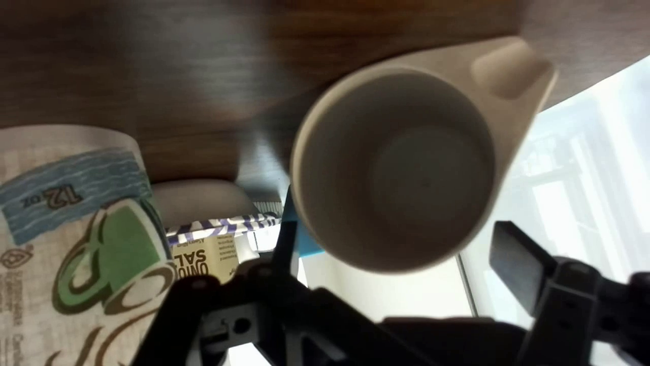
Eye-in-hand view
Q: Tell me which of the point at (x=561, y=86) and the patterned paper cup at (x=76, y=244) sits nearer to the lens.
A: patterned paper cup at (x=76, y=244)
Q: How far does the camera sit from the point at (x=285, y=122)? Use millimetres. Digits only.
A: 179
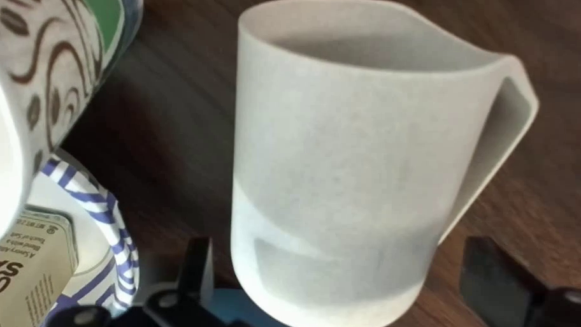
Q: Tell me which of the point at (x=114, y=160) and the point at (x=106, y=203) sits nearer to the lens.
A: point at (x=106, y=203)
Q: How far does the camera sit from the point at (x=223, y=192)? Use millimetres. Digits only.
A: 229
